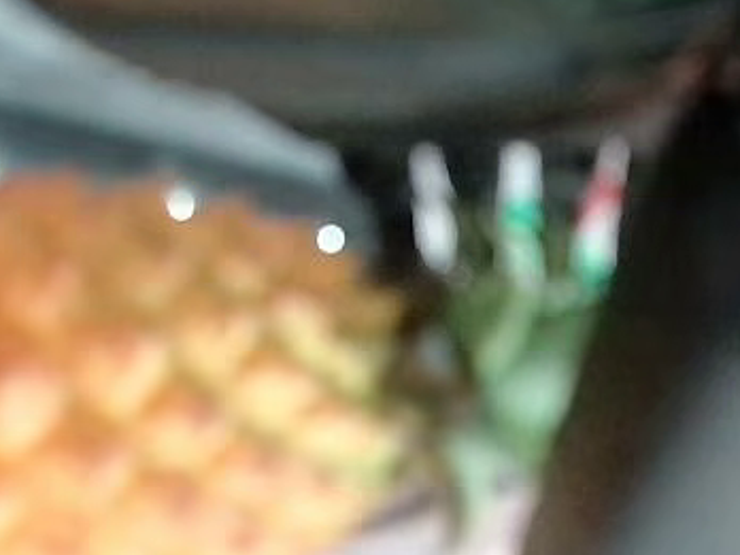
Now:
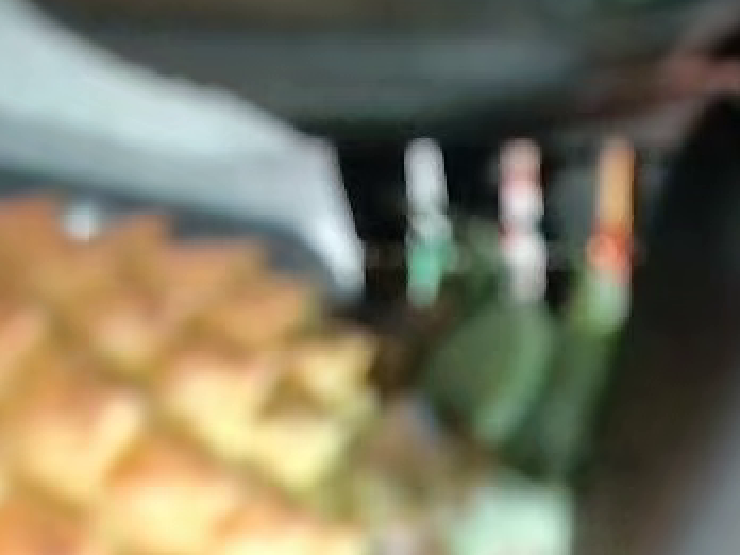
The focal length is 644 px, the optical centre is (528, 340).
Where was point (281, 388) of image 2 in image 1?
moved
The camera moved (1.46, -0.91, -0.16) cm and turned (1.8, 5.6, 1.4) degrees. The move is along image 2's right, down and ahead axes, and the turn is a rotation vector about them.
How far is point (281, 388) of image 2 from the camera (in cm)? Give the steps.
Same point in image 1: it moved, so can't triangulate
Depth by eye ≈ 10.3 cm
